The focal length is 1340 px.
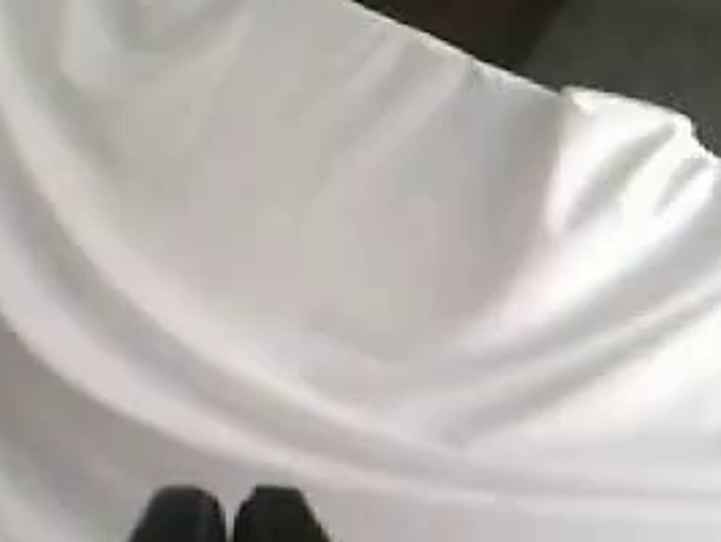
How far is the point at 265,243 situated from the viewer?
1689 mm

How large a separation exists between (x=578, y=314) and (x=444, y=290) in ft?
0.531

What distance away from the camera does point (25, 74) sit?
1.820 meters

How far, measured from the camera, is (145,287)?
5.526 ft

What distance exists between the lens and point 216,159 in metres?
1.741

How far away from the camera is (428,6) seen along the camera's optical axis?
16.372 ft

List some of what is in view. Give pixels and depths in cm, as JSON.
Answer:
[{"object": "draped cloth", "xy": [431, 279], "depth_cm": 158.3}]

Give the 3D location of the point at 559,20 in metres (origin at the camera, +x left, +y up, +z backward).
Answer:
(-0.738, 0.942, -5.176)

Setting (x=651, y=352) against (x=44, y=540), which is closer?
(x=651, y=352)

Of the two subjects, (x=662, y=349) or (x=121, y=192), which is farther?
(x=121, y=192)

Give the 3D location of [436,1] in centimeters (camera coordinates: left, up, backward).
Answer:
(-27.5, 99.0, -499.8)

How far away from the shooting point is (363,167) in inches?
66.23

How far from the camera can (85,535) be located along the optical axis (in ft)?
5.309

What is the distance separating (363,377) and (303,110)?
37.5cm

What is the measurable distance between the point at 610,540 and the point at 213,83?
31.03 inches

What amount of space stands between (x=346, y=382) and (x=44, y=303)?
1.386 feet

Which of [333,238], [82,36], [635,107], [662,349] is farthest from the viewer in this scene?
[82,36]

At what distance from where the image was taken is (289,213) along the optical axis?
1.693 m
